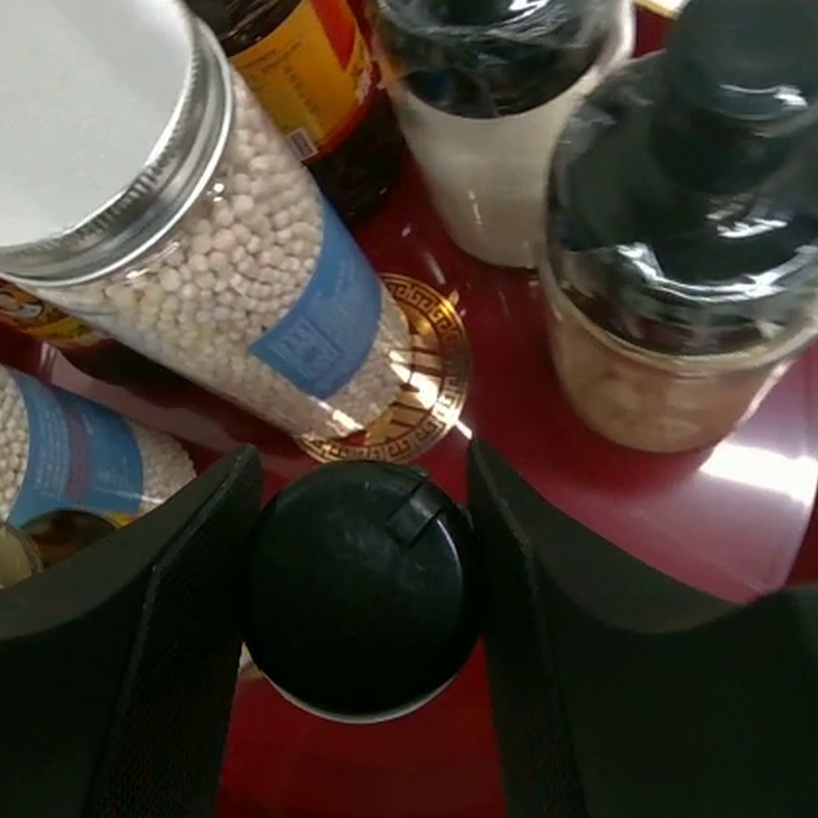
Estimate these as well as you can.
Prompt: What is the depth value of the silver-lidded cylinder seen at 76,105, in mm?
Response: Approx. 125 mm

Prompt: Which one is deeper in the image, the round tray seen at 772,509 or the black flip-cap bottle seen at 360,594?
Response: The round tray

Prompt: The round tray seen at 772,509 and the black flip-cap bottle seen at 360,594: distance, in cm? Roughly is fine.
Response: Approx. 15 cm

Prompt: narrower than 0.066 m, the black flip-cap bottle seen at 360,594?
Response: Yes

